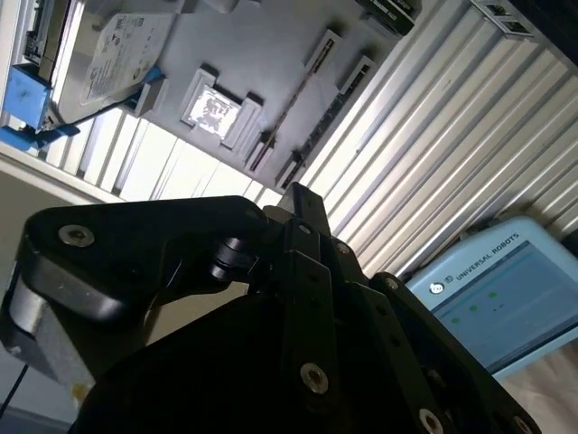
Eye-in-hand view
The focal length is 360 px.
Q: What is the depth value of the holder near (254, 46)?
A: 30.7 centimetres.
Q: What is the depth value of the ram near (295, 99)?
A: 32.9 centimetres.
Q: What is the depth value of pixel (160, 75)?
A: 31.7 centimetres.
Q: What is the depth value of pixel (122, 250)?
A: 7.6 centimetres.
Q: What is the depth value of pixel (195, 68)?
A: 31.7 centimetres.
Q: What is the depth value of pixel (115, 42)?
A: 21.9 centimetres.
